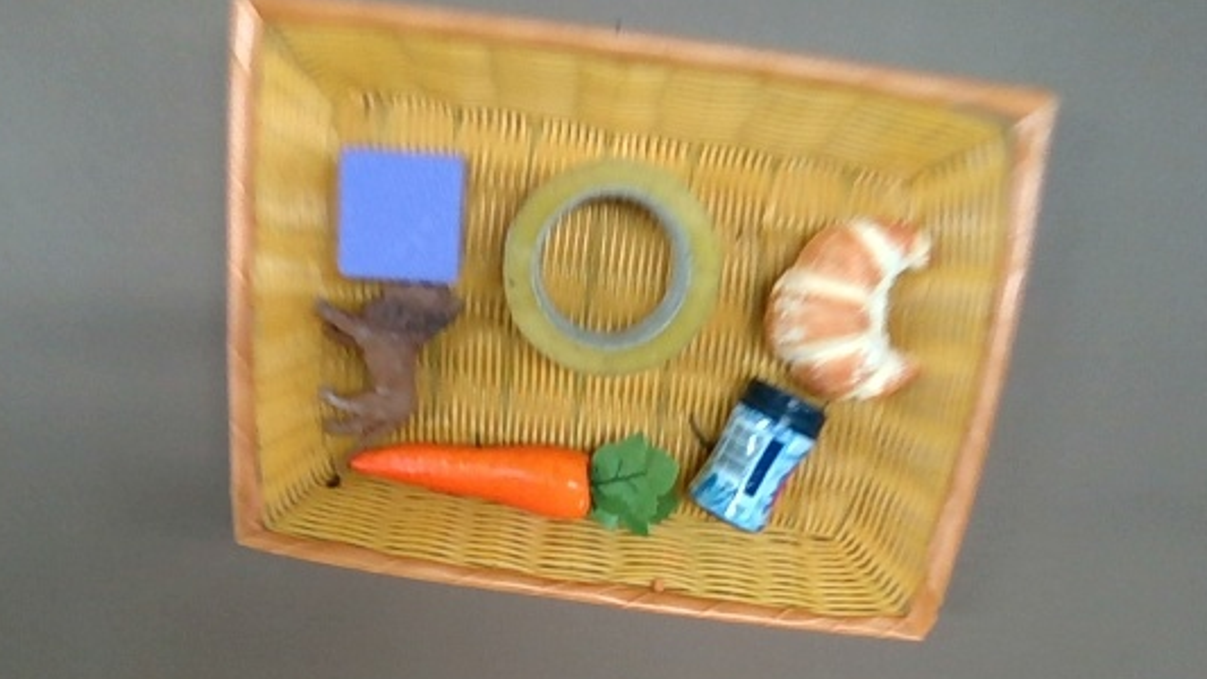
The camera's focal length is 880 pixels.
(1) Which half of a mirrored copy of this photo contains the part of the brown basket seen at [793, 145], left or right?
Solution: left
(2) When carrying the tape past obstacles, does the arm need more clearance than with the brown basket seen at [793, 145]?
Solution: no
